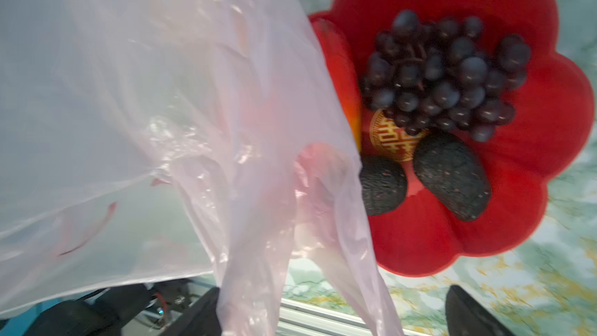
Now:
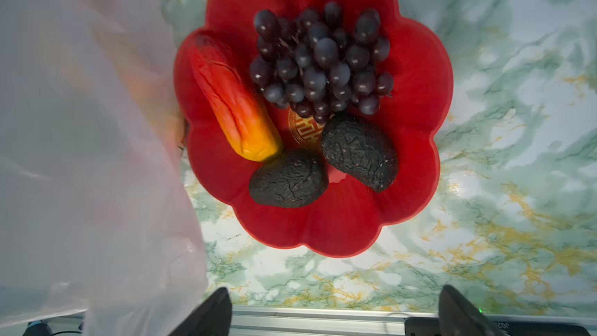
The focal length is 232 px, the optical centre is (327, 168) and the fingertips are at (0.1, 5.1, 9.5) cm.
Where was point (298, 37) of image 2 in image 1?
[424, 45]
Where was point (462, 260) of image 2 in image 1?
[514, 301]
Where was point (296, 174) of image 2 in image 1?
[383, 184]
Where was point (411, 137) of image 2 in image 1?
[514, 175]
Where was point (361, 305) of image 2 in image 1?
[393, 320]
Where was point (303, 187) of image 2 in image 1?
[385, 198]
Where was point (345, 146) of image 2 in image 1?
[449, 169]
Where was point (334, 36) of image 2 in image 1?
[478, 56]
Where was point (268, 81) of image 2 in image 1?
[384, 83]
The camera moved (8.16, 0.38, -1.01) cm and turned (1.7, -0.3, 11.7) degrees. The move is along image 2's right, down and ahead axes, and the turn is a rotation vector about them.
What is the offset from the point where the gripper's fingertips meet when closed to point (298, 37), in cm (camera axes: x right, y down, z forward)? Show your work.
Same point in image 1: (424, 45)
Lens distortion: small
Without the rotation = (424, 45) rotated by (-1.7, 0.3, -11.7) degrees = (398, 37)
Shift in x = 398 - 298 = 100 px
Pixels from centre = 398 - 327 = 71 px
Depth = (focal length × move right - pixels from centre × move ahead) / shift = (232 × 8.16 - 71 × (-1.01)) / 100 = (1893.12 - (-71.71)) / 100 = 1964.83 / 100 = 19.6 cm
Right of the camera ≈ -2.5 cm
Down from the camera ≈ -10.4 cm
Offset = (right, down, depth) - fingertips = (-2.5, -10.4, 19.6) - (0.1, 5.1, 9.5) = (-2.6, -15.5, 10.1) cm
Is that point where the fingertips would close? no
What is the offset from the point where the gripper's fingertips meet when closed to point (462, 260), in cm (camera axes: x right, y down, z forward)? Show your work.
Same point in image 1: (514, 301)
Lens distortion: small
Without the rotation = (514, 301) rotated by (-1.7, 0.3, -11.7) degrees = (543, 269)
Shift in x = 543 - 462 = 81 px
Pixels from centre = 543 - 327 = 216 px
Depth = (focal length × move right - pixels from centre × move ahead) / shift = (232 × 8.16 - 216 × (-1.01)) / 81 = (1893.12 - (-218.16)) / 81 = 2111.28 / 81 = 26.1 cm
Right of the camera ≈ 15.2 cm
Down from the camera ≈ 9.6 cm
Offset = (right, down, depth) - fingertips = (15.2, 9.6, 26.1) - (0.1, 5.1, 9.5) = (15.1, 4.5, 16.6) cm
Is that point where the fingertips would close? no
